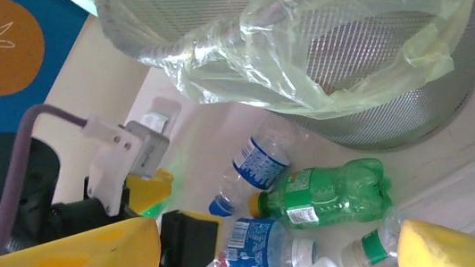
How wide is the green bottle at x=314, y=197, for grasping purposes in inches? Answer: Just about 2.3 in.
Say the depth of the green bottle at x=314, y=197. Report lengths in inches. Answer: Depth: 13.8 in.
